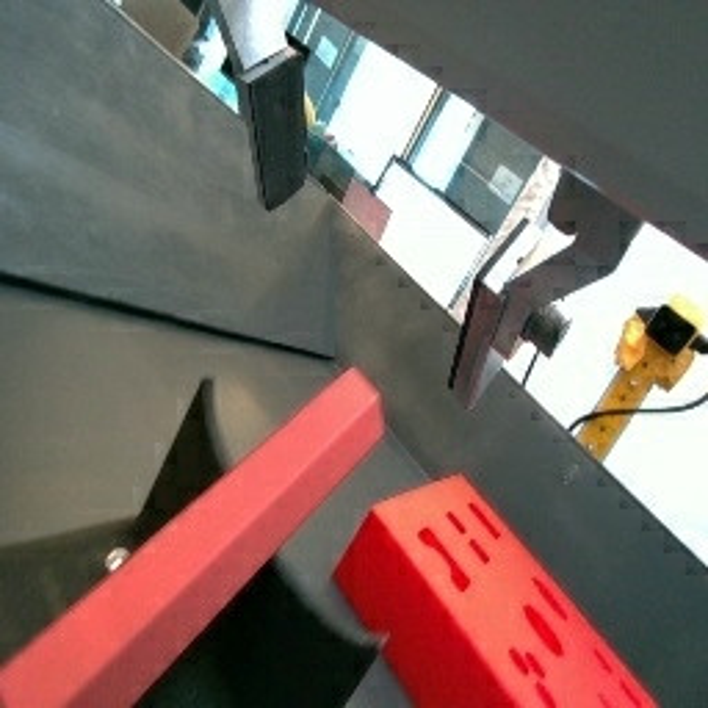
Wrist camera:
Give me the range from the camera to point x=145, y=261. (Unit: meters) 0.374
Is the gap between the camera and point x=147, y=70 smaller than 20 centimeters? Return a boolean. false
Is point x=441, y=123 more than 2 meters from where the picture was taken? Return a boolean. true
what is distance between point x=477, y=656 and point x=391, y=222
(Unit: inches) 93.2
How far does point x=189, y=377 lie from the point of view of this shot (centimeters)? 35.7
